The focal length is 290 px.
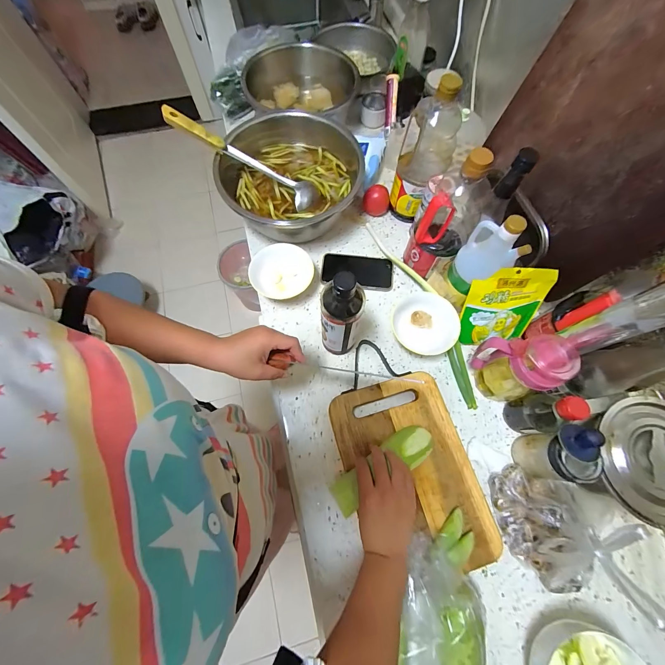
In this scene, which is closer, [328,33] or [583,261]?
[583,261]

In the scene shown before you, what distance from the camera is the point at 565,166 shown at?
462 millimetres

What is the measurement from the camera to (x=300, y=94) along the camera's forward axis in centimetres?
77.2

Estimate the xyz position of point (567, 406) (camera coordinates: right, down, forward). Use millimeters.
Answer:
(332, 104, 415)

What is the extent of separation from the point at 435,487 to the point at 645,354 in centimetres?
35.2

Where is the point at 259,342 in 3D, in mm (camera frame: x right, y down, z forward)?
(-98, 14, 395)

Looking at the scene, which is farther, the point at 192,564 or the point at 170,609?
the point at 192,564

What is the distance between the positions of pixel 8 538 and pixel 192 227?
185.9 centimetres

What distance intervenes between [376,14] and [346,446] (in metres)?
1.248

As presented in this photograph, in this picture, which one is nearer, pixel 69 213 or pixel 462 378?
pixel 462 378

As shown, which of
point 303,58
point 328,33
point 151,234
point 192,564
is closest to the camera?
point 192,564

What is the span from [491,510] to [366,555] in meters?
0.250

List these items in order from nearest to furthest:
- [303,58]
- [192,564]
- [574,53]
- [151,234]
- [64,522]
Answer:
1. [64,522]
2. [192,564]
3. [574,53]
4. [303,58]
5. [151,234]

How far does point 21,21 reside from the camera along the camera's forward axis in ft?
4.796

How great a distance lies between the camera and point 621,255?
0.445 metres

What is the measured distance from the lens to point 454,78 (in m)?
0.456

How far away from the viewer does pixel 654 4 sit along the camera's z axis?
1.121 ft

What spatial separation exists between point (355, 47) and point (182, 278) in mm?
1294

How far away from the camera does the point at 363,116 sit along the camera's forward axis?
0.793 m

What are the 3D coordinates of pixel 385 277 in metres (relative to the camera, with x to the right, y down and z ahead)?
(0.143, -0.150, 0.800)

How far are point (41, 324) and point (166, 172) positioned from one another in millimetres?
2004

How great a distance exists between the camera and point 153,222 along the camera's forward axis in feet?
5.569

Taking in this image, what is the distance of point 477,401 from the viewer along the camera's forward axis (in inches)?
21.43
